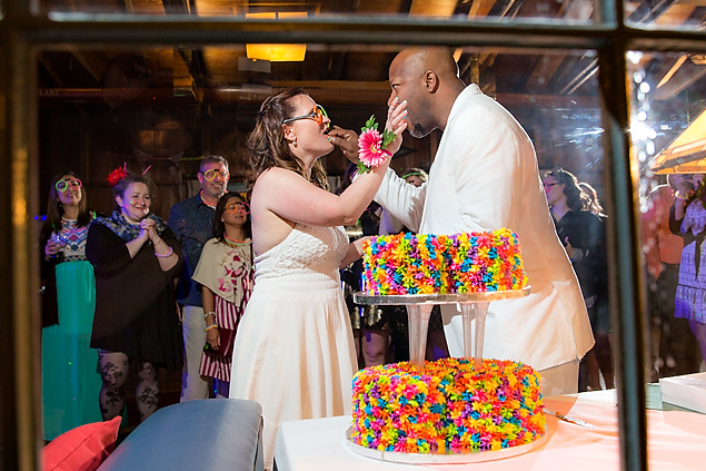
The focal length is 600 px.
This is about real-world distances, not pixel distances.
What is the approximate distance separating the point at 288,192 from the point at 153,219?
4.71 ft

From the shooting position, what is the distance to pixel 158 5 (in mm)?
2742

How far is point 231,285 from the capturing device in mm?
2975

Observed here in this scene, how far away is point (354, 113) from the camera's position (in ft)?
10.2

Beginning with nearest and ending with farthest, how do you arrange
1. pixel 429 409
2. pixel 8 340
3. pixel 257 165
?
pixel 8 340 → pixel 429 409 → pixel 257 165

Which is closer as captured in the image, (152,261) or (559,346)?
(559,346)

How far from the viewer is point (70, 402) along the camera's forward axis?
9.88ft

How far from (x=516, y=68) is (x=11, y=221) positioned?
3.48 metres

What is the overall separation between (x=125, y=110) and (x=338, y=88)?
3.92 feet

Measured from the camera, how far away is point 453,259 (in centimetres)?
113

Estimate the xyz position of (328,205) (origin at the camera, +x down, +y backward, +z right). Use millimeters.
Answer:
(-99, -1966, -78)

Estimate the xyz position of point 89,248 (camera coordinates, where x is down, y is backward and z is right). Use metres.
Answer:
(0.06, -3.06, -1.30)

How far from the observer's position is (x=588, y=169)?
336 centimetres

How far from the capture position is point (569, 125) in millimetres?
3328

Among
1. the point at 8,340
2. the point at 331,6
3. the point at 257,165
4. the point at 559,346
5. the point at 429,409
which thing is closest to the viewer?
the point at 8,340

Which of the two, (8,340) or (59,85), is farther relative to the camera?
(59,85)

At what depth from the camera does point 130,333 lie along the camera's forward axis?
120 inches

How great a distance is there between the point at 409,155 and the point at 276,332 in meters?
1.41

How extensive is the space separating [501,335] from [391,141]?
0.66m

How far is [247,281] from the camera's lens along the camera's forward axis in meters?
2.97

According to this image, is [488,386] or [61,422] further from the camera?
[61,422]

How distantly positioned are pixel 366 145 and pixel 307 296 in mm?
588

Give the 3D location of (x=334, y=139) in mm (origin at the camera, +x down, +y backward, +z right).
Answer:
(-472, -2950, -90)
